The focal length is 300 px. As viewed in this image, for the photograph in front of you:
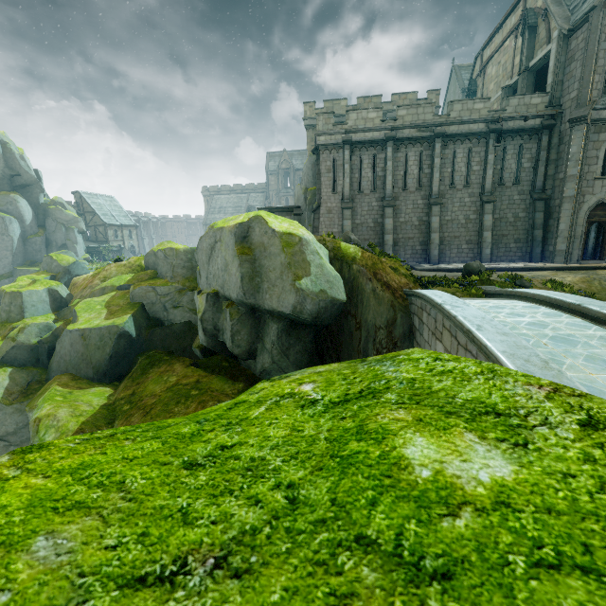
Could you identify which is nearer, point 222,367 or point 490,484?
point 490,484

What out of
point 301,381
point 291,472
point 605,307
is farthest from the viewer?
point 605,307

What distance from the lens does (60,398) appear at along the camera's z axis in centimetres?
1177

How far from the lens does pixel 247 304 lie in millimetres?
10711

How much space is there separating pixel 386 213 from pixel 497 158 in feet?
26.6

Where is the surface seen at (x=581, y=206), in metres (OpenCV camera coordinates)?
(17.27, -5.95, 18.77)

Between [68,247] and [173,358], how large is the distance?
42.7 meters

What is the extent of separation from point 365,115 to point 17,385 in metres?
25.8

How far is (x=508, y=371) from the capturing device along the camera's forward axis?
3.80 feet

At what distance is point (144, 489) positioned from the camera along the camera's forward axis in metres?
0.87

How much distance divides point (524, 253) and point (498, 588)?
26.2m

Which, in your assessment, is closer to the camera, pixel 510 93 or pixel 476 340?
pixel 476 340

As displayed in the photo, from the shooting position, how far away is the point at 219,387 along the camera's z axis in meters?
11.2

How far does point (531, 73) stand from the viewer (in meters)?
22.1

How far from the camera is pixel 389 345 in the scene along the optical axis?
11719 millimetres

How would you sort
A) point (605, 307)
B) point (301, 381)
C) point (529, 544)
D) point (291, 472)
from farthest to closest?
point (605, 307) > point (301, 381) > point (291, 472) > point (529, 544)

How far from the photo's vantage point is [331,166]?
22297mm

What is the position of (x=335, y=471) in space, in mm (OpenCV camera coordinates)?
(89, 457, 825)

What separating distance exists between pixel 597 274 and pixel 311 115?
29019 mm

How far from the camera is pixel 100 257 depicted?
168ft

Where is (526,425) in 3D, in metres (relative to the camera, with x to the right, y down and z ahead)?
(0.65, 0.36, 0.88)

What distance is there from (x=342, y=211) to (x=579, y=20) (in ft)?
55.9

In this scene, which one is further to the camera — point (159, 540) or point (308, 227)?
point (308, 227)
